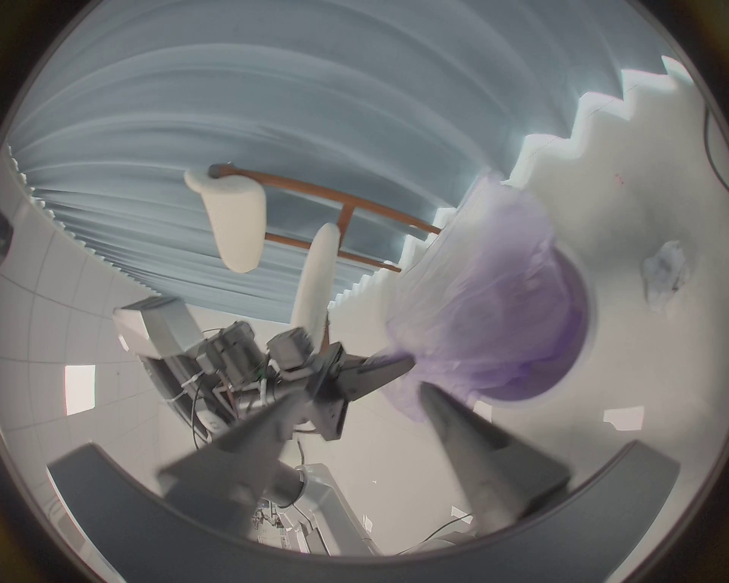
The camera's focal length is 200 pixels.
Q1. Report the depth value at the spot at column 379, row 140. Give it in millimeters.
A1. Around 433 mm.

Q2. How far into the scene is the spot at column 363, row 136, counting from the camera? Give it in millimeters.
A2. Approximately 423 mm.

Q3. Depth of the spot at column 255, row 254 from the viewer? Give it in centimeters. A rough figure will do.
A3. 64 cm from the camera.

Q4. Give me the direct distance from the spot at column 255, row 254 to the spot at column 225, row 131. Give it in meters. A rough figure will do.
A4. The distance is about 0.41 m.

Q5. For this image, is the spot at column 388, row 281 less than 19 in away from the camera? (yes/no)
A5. No.

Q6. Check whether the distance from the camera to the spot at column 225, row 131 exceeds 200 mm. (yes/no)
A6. Yes.

